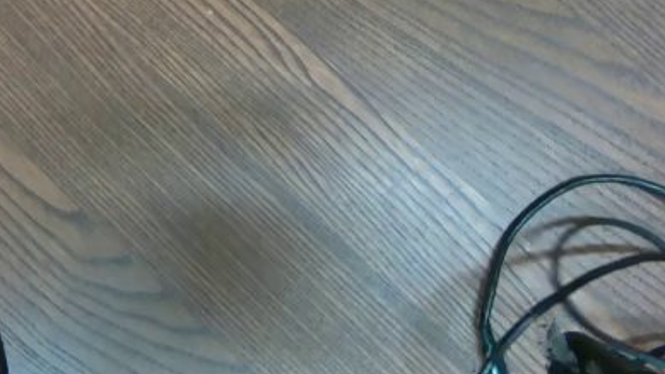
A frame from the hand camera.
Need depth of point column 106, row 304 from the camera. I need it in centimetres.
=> about 32.0 cm
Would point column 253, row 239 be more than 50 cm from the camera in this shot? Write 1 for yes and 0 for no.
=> 0
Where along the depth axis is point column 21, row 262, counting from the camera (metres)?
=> about 0.317 m
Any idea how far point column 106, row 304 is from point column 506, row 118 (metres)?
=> about 0.260 m
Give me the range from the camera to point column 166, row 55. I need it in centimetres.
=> about 32.5 cm
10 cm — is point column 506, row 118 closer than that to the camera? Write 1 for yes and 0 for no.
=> 0
